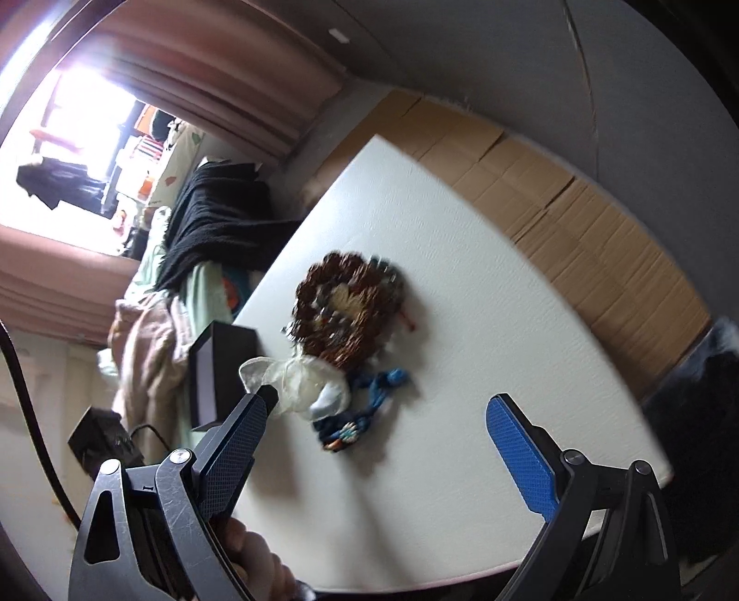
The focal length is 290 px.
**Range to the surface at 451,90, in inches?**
25.4 inches

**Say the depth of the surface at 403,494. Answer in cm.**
16.2 centimeters

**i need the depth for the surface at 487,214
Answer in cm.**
62.0 centimeters

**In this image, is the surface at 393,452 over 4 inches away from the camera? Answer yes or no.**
Yes

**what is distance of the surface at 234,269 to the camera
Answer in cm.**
71.8 centimeters

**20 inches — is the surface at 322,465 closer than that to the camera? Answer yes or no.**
Yes

